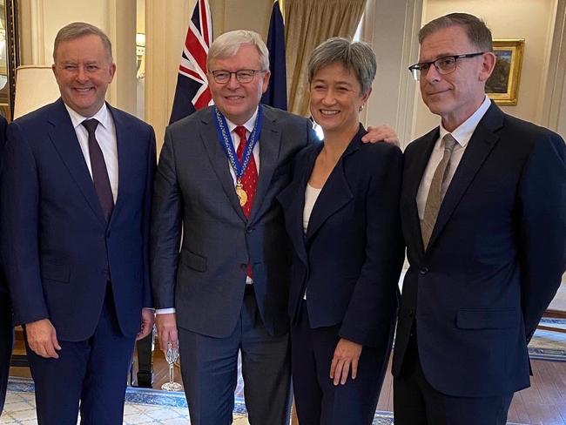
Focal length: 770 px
Query: how far away is the lampshade at 34,89 from the black blazer at 348,240
Answer in a sentence.
Result: The actual distance between the black blazer at 348,240 and the lampshade at 34,89 is close to 1.51 m.
Query: Please tell me the depth of the black blazer at 348,240 as seen from the camera. Answer in a sentence.
Result: From the viewpoint of this photo, the black blazer at 348,240 is 1.98 m away.
Query: How far back from the lens is the lampshade at 34,89? Answer in a sentence.
Result: The distance between the lens and the lampshade at 34,89 is 2.88 m.
